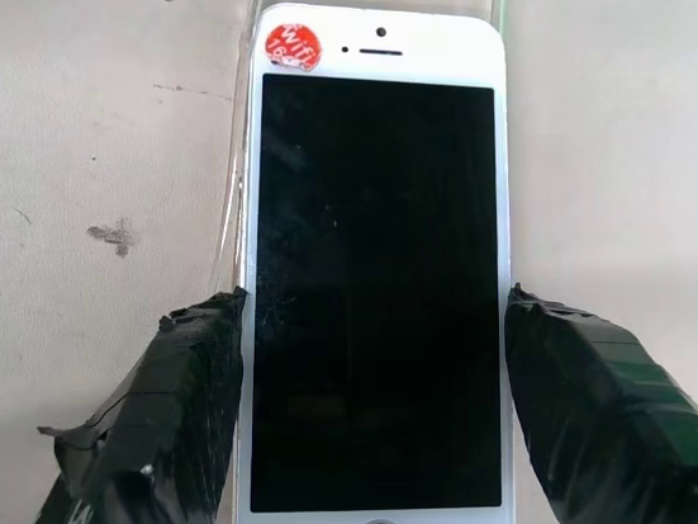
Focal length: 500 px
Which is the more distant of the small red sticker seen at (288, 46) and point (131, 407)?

The small red sticker seen at (288, 46), it's more distant.

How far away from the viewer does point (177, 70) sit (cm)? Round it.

Its depth is about 11 centimeters.

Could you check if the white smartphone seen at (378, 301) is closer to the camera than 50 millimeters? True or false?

False.

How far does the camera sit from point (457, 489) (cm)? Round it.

I'd say 9 centimeters.

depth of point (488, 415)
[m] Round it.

I'd estimate 0.10 meters.

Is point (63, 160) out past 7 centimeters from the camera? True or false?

True.

